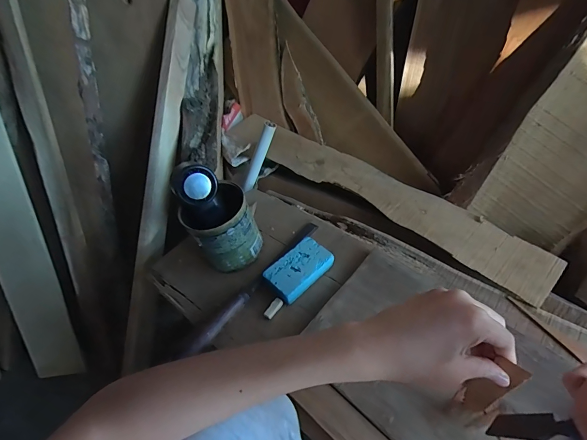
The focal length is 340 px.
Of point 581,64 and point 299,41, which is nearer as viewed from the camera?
point 581,64

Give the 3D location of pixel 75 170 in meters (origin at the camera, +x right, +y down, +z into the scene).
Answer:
(-0.434, -0.098, 0.697)

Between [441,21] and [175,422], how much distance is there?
71.8 centimetres

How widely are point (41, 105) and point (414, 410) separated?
0.776 meters

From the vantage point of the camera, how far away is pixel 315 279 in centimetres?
52.0

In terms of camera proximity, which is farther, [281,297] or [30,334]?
[30,334]

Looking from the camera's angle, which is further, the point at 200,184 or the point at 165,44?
the point at 165,44

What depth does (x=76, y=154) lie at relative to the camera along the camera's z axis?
69.6cm

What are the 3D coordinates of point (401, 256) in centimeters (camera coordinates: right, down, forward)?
(17.3, 5.8, 53.0)

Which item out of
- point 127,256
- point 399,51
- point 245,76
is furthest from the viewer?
point 245,76

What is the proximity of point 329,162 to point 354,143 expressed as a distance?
2.97 inches

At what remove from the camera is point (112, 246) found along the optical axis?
744 millimetres

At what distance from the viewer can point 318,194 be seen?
0.664 m

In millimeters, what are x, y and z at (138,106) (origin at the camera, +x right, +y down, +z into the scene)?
(-330, -244, 744)

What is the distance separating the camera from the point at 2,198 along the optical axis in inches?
26.71

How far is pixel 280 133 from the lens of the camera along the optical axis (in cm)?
78.3

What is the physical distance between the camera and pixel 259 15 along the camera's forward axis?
844mm

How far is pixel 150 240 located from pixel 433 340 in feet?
1.845

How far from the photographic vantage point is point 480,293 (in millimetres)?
466

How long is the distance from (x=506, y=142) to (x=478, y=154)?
5.0 centimetres

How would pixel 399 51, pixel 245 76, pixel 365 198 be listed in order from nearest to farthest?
pixel 365 198, pixel 399 51, pixel 245 76

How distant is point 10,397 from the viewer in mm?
826

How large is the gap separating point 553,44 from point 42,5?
812 mm
